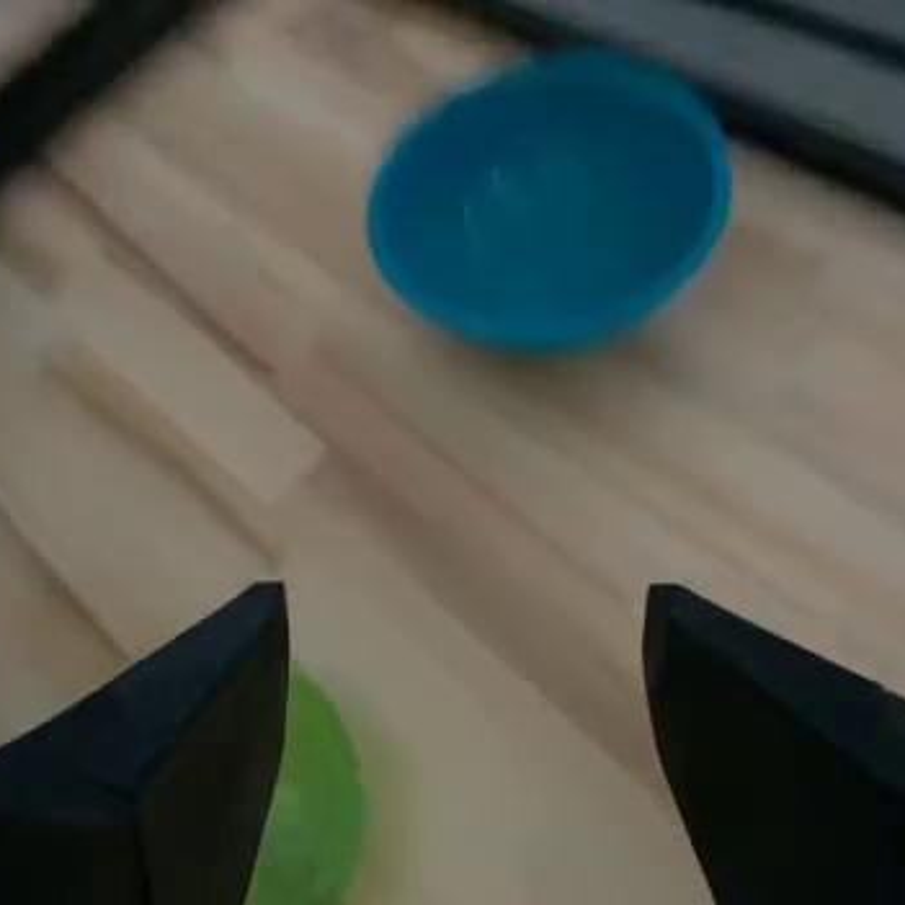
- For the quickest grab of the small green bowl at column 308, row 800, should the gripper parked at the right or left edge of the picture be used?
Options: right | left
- left
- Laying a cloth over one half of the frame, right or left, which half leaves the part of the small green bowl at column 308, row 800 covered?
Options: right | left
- left
